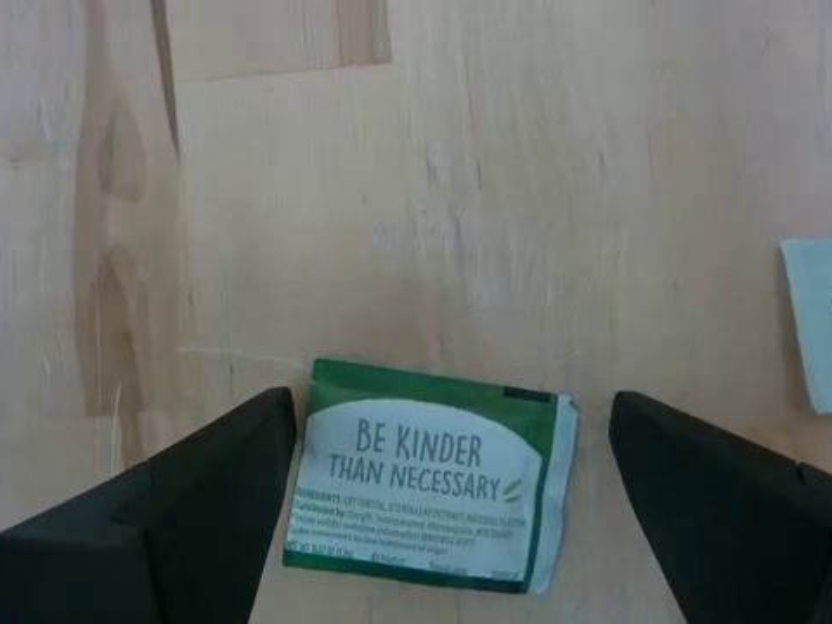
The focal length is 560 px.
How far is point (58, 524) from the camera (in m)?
0.058
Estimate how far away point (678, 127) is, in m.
0.112
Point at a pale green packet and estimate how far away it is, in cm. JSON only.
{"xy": [427, 505], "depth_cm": 10.9}
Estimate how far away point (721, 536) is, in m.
0.075
